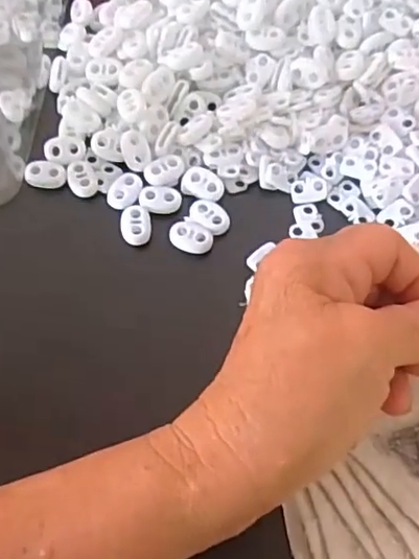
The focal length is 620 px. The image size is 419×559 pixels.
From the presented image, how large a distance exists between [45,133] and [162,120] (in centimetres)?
6.7

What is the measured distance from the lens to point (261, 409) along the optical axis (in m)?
0.200

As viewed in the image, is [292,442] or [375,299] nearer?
[292,442]

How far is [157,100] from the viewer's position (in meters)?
0.351

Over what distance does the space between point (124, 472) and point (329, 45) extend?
273 millimetres

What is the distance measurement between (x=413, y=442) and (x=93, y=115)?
0.237 m

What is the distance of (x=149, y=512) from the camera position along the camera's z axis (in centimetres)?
19.3

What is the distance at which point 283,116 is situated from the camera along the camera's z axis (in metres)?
0.354

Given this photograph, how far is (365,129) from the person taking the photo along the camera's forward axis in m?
0.354

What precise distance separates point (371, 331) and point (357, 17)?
0.781ft

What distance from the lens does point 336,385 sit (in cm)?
19.5

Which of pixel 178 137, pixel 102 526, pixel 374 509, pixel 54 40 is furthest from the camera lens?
pixel 54 40

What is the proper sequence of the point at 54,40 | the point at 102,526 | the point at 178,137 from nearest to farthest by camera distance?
the point at 102,526, the point at 178,137, the point at 54,40

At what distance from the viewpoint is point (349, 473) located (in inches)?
10.11

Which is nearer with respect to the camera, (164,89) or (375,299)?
(375,299)

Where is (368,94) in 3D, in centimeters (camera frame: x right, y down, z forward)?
(8.8, -10.2, 36.0)

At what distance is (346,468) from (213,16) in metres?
0.260

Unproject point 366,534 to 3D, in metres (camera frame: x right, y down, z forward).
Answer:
(0.063, 0.103, 0.245)

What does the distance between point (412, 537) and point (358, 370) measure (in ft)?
0.301

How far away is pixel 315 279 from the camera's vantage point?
21.5 centimetres

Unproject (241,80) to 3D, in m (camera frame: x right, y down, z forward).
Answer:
(0.018, -0.112, 0.365)

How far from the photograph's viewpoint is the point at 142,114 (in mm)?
342

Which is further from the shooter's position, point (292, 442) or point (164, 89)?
point (164, 89)
